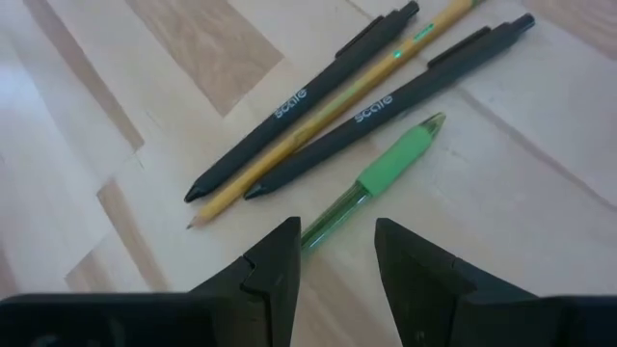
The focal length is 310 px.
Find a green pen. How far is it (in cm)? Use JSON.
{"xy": [382, 173], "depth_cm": 13.2}
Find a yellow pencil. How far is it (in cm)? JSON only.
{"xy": [210, 212], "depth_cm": 15.7}
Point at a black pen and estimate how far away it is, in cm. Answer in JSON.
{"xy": [487, 42], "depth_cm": 13.0}
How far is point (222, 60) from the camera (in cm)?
17.6
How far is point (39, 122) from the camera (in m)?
0.209
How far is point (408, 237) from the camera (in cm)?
8.8
